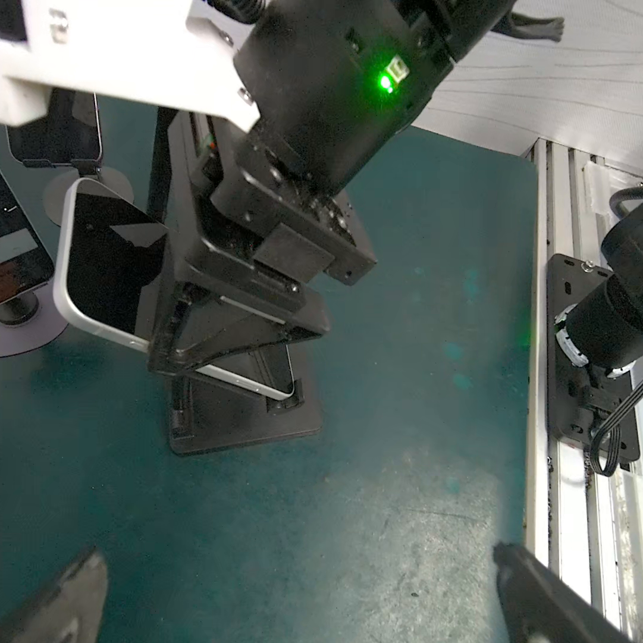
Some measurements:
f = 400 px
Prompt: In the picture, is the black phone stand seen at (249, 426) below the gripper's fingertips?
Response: no

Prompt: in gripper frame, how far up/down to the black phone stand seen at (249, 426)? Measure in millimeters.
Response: down by 100 mm

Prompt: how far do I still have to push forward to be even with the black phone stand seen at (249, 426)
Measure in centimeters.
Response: 18.2 cm

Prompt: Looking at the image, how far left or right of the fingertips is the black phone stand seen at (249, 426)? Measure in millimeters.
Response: left by 35 mm

